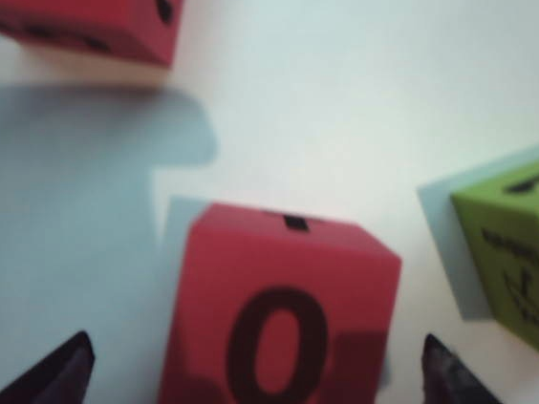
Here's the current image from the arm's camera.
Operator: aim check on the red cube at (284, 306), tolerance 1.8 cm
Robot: Yes.
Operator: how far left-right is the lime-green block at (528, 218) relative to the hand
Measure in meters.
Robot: Right by 0.07 m.
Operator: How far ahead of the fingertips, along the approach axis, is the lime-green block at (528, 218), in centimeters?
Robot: Around 3 cm.
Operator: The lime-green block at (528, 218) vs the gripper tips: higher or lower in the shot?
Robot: Higher.
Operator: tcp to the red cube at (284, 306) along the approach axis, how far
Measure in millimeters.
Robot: Around 8 mm.
